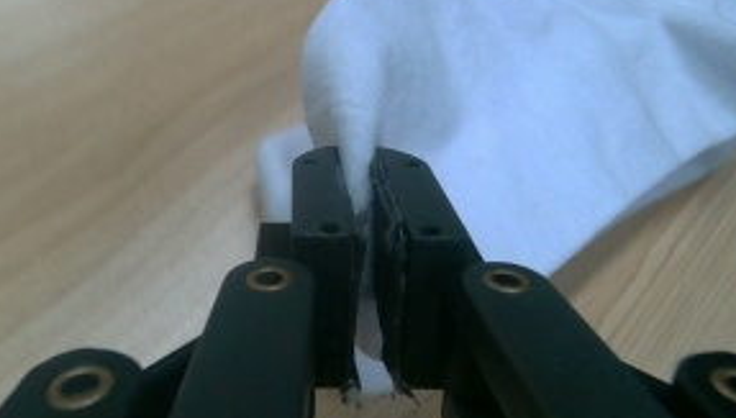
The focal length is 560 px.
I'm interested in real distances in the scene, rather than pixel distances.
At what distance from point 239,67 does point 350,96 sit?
0.101 metres

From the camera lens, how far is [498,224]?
5.02 inches

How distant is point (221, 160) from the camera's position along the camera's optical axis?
0.175 meters

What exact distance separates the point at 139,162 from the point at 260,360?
0.418 ft

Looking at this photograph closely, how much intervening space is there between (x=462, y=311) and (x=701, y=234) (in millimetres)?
160

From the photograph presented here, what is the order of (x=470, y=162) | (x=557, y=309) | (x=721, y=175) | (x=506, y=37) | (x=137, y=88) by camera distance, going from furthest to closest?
(x=721, y=175) → (x=137, y=88) → (x=506, y=37) → (x=470, y=162) → (x=557, y=309)

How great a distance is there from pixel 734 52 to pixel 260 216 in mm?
151

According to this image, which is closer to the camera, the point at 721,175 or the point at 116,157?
the point at 116,157

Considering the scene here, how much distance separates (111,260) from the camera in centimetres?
15.3

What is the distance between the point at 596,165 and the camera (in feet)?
0.480

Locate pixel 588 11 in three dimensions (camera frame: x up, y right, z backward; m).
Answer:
(0.061, 0.068, -0.178)

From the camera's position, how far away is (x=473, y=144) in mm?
136

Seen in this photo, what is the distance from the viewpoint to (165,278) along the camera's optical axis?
15.4 centimetres

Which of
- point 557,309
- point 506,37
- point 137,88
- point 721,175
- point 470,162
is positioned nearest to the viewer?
point 557,309

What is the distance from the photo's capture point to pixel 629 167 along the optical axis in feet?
0.497

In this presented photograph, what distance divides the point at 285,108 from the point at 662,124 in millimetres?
115

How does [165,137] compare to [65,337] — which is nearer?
[65,337]

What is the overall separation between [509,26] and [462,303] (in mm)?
111

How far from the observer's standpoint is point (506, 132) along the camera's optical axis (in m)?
0.142

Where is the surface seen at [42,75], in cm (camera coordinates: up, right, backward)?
(4.4, -10.8, -17.6)

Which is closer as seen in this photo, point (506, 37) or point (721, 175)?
point (506, 37)

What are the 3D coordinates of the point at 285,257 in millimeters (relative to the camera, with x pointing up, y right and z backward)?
(-8, -13, -89)

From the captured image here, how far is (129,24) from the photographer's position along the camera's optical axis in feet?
0.632
